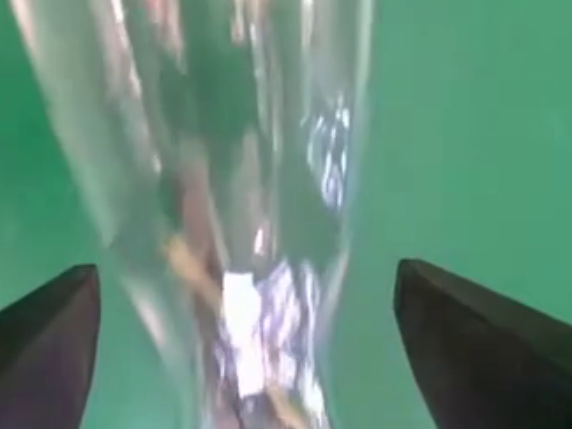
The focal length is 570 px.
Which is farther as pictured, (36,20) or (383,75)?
(383,75)

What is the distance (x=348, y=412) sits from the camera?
190mm

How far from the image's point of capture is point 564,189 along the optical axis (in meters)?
0.186

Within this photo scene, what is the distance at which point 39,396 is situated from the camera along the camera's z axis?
0.070 metres

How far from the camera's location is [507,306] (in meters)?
0.092

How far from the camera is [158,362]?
15.9 centimetres

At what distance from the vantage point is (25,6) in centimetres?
11.3

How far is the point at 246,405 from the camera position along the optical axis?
17.5 cm

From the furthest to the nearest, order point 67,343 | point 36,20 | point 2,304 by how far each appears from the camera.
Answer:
point 2,304, point 36,20, point 67,343

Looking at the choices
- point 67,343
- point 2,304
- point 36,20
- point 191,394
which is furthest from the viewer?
point 191,394

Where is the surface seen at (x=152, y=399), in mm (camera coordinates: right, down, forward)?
(-39, 54, 163)

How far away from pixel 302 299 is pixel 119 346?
0.053m

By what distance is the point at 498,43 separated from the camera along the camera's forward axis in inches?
6.24

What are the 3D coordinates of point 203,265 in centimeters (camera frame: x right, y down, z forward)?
(-2.2, 1.4, 15.2)

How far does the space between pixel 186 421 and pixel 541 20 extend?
147 millimetres

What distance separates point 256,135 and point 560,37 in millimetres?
86

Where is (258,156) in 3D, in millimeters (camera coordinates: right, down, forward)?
(-7, -15, 146)

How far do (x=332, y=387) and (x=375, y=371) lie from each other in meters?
0.014

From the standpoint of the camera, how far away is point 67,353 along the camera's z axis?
8.2 centimetres

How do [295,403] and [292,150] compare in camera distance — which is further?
[295,403]

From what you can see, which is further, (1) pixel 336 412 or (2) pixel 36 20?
(1) pixel 336 412

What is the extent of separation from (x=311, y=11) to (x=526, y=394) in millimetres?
95

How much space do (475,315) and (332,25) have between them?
80 mm
